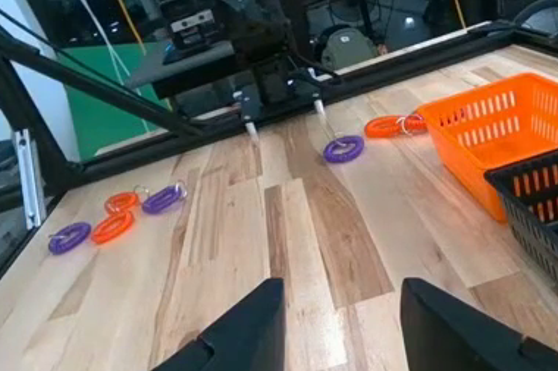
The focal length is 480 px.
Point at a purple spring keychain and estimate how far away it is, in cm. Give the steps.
Location: (72, 235)
Endpoints: (49, 250), (90, 225)
Span in the image = √((90 - 49)² + (250 - 225)²) = 48 px
Real span ≈ 5.3 cm
Depth = focal length × real span / span in the image = 480 × 5.3 / 48 = 53.0 cm
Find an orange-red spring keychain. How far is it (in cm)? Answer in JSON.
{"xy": [386, 126], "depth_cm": 56.2}
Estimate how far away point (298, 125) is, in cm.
67.6
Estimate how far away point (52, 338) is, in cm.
40.6
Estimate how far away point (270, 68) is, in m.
0.697
